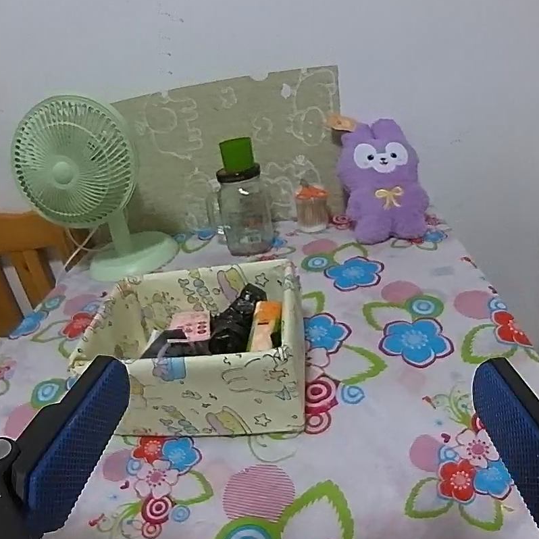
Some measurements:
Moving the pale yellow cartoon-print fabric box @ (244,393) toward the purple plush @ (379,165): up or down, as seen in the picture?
up
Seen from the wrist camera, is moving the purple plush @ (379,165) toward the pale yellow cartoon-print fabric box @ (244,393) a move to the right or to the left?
left
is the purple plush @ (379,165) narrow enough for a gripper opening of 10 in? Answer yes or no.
yes
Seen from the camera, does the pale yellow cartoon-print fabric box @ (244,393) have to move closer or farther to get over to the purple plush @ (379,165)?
farther
